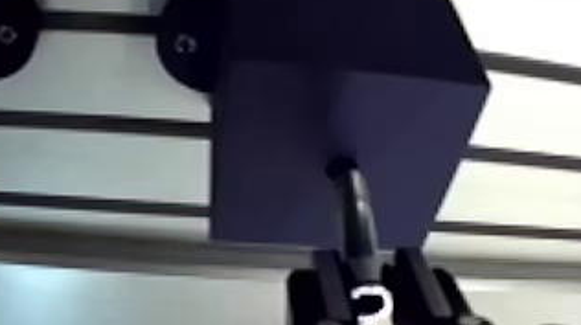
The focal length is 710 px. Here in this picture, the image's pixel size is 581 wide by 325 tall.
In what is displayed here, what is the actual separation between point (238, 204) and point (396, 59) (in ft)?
0.222

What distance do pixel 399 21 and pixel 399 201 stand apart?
57 mm

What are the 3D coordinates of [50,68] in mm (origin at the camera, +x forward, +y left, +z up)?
(264, 93, 38)

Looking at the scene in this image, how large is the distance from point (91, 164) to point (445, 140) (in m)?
0.163

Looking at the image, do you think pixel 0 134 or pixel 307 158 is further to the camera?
pixel 0 134

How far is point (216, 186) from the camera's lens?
21.6 cm

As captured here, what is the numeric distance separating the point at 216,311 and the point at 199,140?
110 millimetres

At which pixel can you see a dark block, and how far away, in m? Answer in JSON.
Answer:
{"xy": [335, 90], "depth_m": 0.194}

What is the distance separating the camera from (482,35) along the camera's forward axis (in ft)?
0.877

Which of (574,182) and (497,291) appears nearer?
(574,182)

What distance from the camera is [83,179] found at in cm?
30.7

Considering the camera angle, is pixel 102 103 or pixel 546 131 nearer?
pixel 102 103

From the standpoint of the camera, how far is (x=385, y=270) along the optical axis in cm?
18.5

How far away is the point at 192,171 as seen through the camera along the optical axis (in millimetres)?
309

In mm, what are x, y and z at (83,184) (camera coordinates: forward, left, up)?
(309, 93, -9)

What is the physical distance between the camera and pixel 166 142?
0.296 metres

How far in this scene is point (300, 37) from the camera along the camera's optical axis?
197 mm

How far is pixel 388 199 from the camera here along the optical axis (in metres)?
0.225
